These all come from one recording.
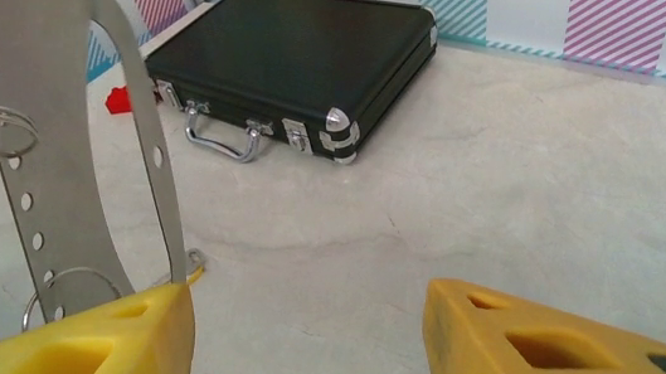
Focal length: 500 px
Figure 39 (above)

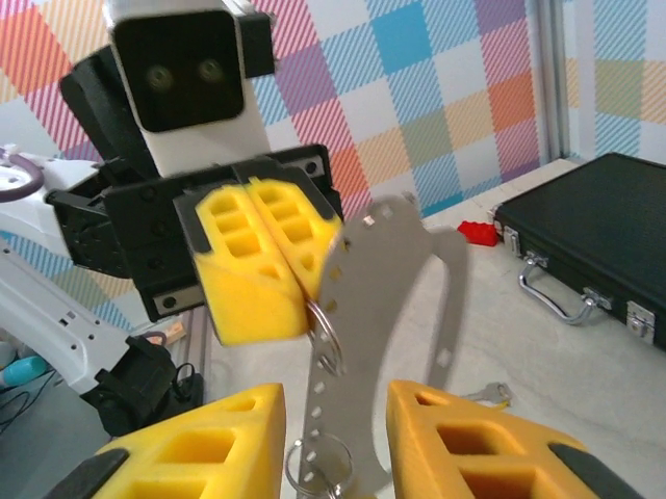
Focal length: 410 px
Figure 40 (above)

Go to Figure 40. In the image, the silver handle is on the right.
